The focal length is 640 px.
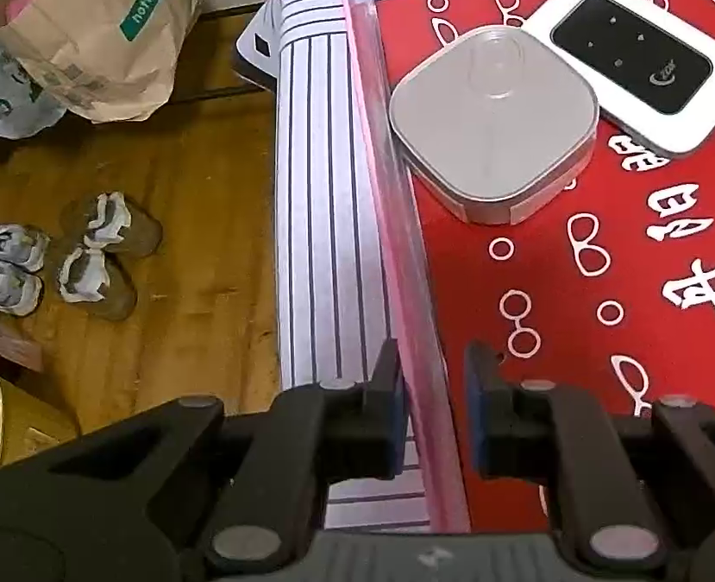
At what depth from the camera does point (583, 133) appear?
22.5 centimetres

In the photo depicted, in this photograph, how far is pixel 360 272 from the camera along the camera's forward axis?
0.872ft

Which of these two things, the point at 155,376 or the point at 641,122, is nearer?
the point at 641,122

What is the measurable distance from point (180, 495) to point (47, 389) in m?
1.148

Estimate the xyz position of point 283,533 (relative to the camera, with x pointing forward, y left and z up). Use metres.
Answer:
(0.066, 0.008, -0.026)

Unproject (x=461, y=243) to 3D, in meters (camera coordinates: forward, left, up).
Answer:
(0.248, -0.040, 0.018)

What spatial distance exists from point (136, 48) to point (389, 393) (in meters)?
0.978

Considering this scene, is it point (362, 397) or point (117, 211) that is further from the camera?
point (117, 211)

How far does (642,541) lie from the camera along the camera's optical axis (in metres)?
0.059

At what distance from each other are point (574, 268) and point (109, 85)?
90.9 centimetres

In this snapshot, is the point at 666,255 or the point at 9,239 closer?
the point at 666,255

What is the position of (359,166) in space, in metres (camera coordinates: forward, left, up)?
(0.285, 0.000, 0.055)

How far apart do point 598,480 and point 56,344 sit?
3.924ft

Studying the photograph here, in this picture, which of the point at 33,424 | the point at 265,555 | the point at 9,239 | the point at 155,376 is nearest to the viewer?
the point at 265,555

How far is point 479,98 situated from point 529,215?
0.165 ft

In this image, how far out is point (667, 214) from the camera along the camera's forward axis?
0.735 ft

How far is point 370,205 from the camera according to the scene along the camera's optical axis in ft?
0.907

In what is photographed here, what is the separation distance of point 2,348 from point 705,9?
112.0cm

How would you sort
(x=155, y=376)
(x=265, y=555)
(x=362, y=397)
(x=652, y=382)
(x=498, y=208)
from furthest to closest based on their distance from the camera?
(x=155, y=376), (x=498, y=208), (x=652, y=382), (x=362, y=397), (x=265, y=555)

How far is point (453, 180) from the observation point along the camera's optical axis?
0.760 feet

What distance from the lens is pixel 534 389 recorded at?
0.104m

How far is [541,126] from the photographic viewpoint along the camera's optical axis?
0.758 ft

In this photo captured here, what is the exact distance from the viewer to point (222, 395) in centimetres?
98.9
